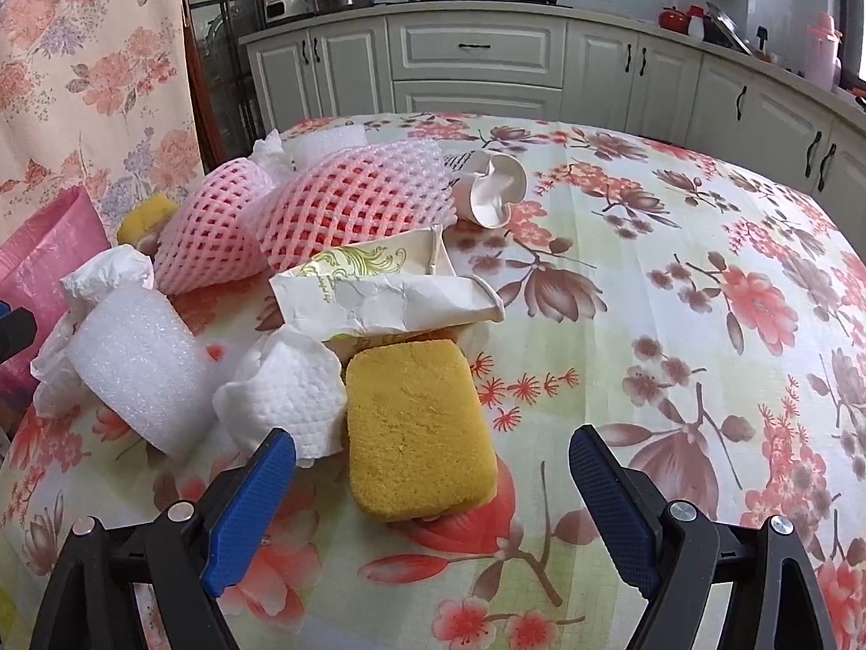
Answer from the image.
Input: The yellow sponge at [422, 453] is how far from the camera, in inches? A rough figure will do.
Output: Roughly 5 in.
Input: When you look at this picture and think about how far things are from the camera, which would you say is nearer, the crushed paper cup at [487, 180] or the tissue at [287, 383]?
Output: The tissue.
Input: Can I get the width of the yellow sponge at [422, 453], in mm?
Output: Roughly 47 mm.
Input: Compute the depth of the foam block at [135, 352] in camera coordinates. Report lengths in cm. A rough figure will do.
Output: Roughly 12 cm.
